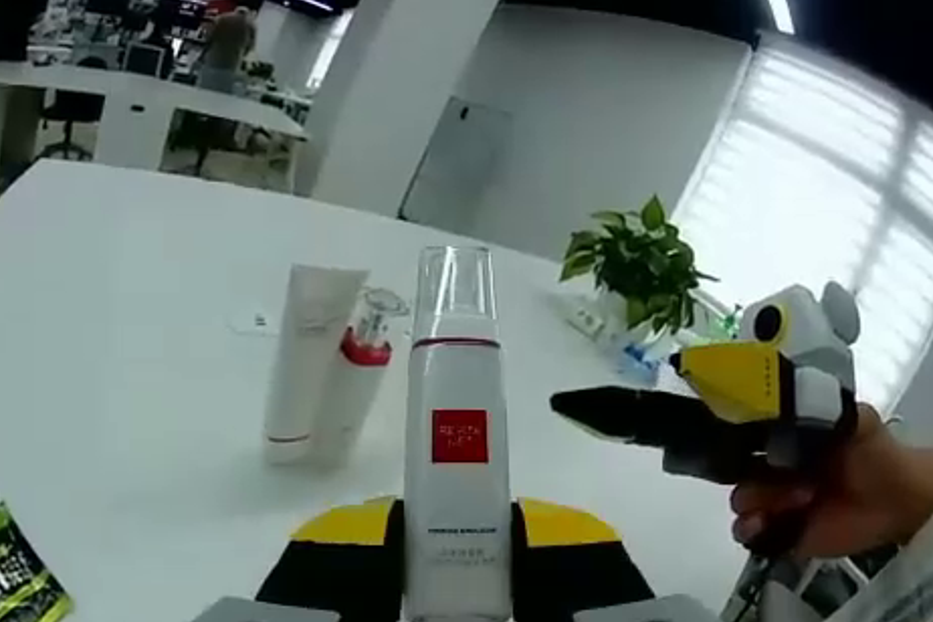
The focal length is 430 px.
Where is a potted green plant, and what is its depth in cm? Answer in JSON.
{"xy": [641, 263], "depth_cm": 90.4}
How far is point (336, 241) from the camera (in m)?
0.859
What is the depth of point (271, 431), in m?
0.315
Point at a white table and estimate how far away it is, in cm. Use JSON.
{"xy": [85, 360], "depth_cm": 30.2}
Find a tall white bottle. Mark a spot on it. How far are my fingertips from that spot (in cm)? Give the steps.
Where the fingertips would meet: at (439, 470), depth ≈ 12.4 cm
Tall white bottle: at (455, 449), depth ≈ 10.6 cm
Forward = object depth − fingertip depth = 10.6 − 12.4 = -1.8 cm
Right of the fingertips ≈ 0.5 cm
Down from the fingertips ≈ -1.4 cm
Total distance = √(forward² + right² + down²) = √((-1.8)² + 0.5² + (-1.4)²) = 2.3 cm
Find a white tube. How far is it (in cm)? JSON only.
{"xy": [305, 360], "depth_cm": 29.3}
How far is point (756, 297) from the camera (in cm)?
185.5
